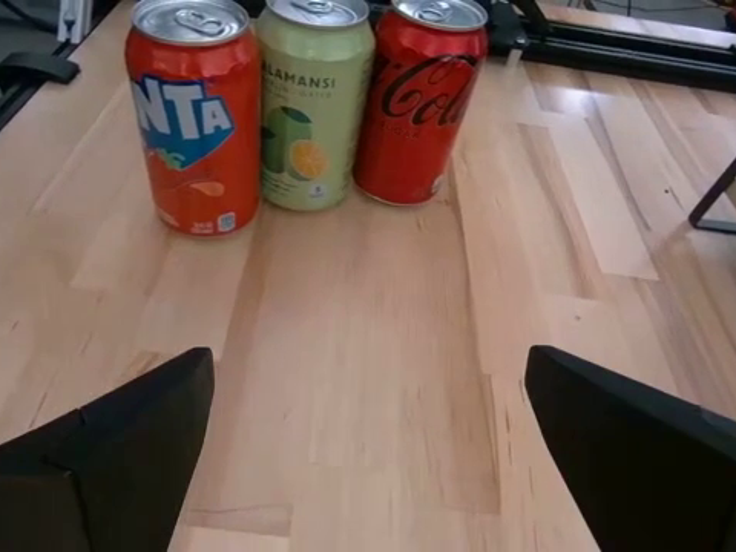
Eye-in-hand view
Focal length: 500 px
- what depth is the point at (290,312) at
- 11.0 inches
- Tell me the depth offset from the point at (68,339) to the point at (108,175).
- 3.3 inches
- How far off is the point at (244,305) from whoever took this picture?
- 10.9 inches
- Give me the depth of the point at (629,422).
- 3.1 inches
- From the viewpoint of this shot, is the point at (98,342) under 20 inches away?
- yep
- How far from the point at (68,339) is the point at (387,97)?
- 8.7 inches
- How far does the camera sit from the point at (387,97)?
- 11.5 inches
